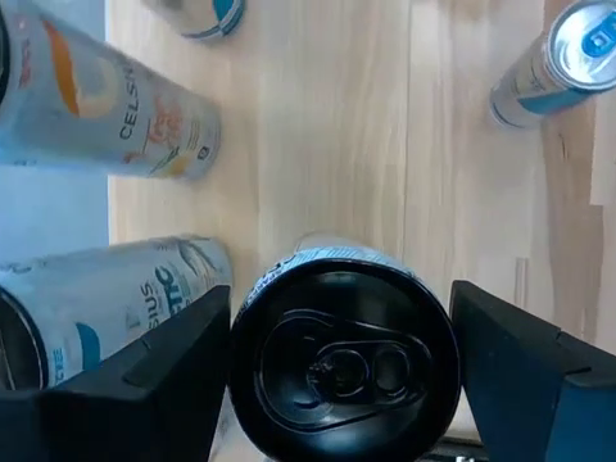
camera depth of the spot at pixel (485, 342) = 84 mm
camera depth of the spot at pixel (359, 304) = 93 mm
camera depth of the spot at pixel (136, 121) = 169 mm
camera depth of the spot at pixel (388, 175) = 245 mm
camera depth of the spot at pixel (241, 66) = 254 mm
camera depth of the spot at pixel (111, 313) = 143 mm
